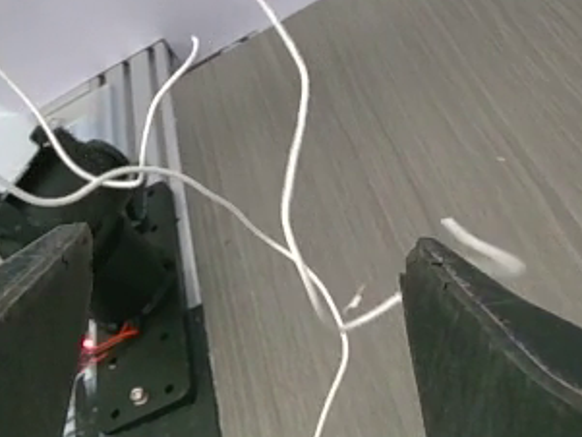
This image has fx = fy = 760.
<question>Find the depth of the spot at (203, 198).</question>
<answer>The spot at (203, 198) lies at roughly 57.9 centimetres from the camera.</answer>
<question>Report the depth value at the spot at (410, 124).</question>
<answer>The estimated depth of the spot at (410, 124) from the camera is 52.3 centimetres.</answer>
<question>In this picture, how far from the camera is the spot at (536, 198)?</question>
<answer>The spot at (536, 198) is at a depth of 44.3 centimetres.</answer>
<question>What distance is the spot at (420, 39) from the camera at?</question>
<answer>From the lens, the spot at (420, 39) is about 56.9 centimetres away.</answer>
